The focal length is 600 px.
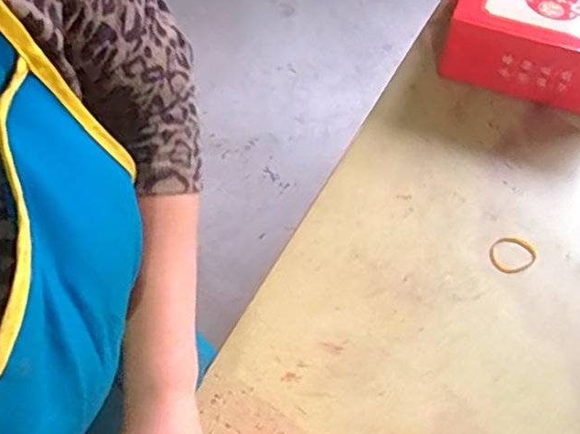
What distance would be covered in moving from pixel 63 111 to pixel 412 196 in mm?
609

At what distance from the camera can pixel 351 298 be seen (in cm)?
73.4

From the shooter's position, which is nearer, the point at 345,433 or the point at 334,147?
the point at 345,433

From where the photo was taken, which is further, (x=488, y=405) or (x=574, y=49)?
(x=574, y=49)

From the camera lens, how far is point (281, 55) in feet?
6.846

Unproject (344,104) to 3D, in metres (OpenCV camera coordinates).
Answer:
(0.175, -0.357, 1.891)

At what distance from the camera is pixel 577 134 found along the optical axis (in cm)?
86.8

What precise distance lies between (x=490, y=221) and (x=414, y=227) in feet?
0.334

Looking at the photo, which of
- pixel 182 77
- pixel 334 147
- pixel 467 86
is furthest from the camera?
pixel 334 147

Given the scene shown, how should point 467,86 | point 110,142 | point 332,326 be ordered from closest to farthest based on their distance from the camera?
point 110,142, point 332,326, point 467,86

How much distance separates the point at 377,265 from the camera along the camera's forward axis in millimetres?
758

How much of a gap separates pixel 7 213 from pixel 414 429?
517 mm

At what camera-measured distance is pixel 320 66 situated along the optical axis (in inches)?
79.76

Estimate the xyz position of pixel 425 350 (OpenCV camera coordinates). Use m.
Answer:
(0.160, 0.156, 0.694)

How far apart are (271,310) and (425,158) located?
1.054 ft

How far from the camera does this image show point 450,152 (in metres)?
0.868

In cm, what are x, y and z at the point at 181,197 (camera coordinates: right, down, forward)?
(-7.0, -1.3, 40.8)

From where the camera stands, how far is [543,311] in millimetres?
716

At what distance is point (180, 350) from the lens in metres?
0.409

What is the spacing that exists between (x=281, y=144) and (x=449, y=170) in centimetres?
107.3

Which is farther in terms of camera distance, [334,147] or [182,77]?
[334,147]

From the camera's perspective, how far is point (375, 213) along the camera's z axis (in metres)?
0.808

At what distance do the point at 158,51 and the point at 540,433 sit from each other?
0.557m
